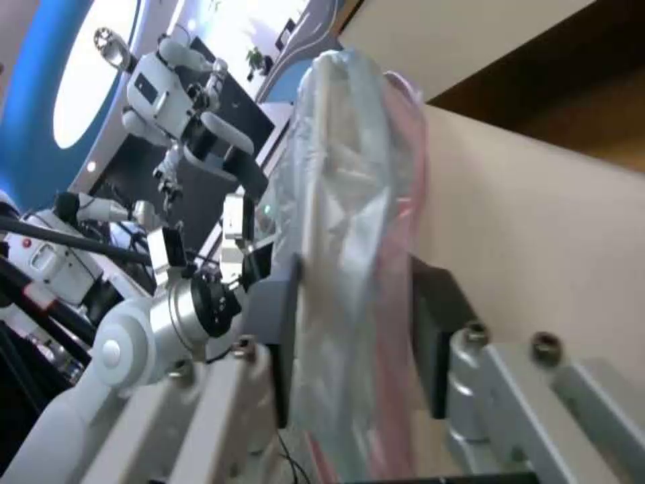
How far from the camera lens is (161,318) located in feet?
1.125

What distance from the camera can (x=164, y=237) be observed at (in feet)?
1.236

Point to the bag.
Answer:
(349, 302)

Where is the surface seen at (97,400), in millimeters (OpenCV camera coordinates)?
(-240, 126, 343)

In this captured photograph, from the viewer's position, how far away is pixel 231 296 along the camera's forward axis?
0.358 metres

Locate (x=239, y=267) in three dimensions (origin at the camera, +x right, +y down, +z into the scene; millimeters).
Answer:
(-92, 20, 360)

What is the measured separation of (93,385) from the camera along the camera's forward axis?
0.346 metres

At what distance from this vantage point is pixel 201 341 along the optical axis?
1.180 ft

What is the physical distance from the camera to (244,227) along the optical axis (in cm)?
36.9

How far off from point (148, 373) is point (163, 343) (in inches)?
1.36

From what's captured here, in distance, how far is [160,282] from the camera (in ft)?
1.184

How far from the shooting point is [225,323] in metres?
0.366
